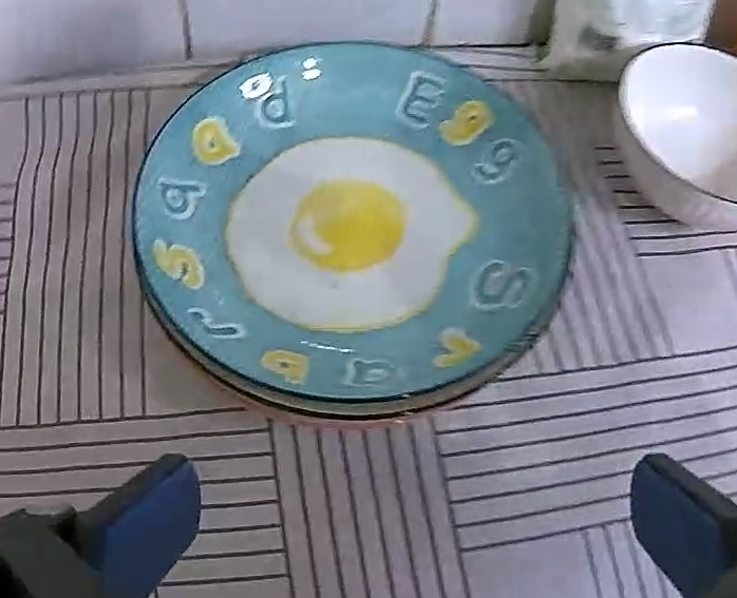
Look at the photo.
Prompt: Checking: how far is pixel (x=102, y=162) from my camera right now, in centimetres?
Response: roughly 40.4 centimetres

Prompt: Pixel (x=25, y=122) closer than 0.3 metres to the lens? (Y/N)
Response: N

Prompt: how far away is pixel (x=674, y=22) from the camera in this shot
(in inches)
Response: roughly 16.3 inches

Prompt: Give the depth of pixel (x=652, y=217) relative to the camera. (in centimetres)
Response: roughly 41.9 centimetres

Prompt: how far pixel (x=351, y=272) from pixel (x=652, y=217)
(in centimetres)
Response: roughly 17.8 centimetres

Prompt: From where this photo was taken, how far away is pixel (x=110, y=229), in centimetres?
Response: roughly 38.7 centimetres

